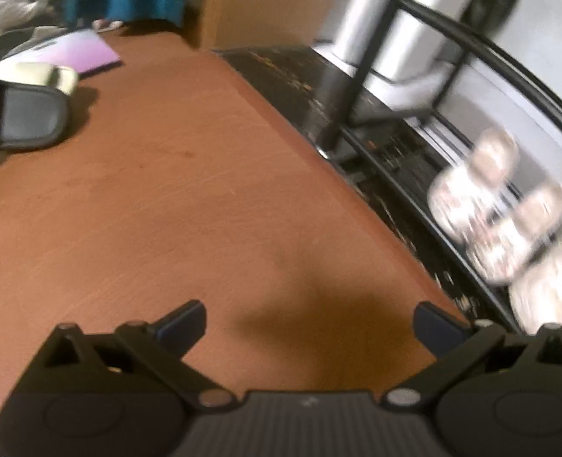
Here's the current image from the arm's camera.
- What is the distance between the camera and the spot at pixel (119, 266)? Report lengths in centimeters.
- About 29.6 centimetres
- Answer this for the image: the spot at pixel (331, 223) closer to the camera than the spot at pixel (380, 307)? (yes/no)
- No
- Give me the range from the camera to the spot at pixel (207, 199). Report lengths in centimeters.
- About 37.2 centimetres
